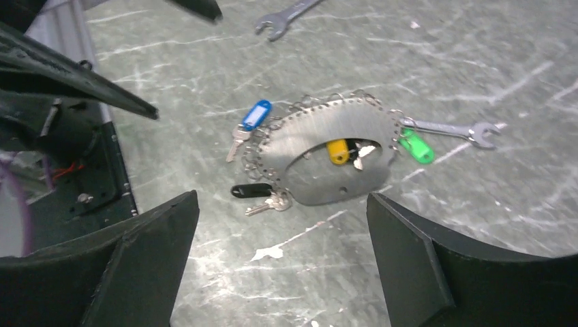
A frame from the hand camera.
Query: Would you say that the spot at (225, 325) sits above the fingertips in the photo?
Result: no
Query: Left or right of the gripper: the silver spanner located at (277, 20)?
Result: left
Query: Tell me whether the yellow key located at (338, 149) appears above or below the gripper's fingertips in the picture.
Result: above
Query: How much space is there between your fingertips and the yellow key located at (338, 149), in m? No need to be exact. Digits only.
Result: 0.21
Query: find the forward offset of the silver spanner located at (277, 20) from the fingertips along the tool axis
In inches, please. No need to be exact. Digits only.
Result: 14
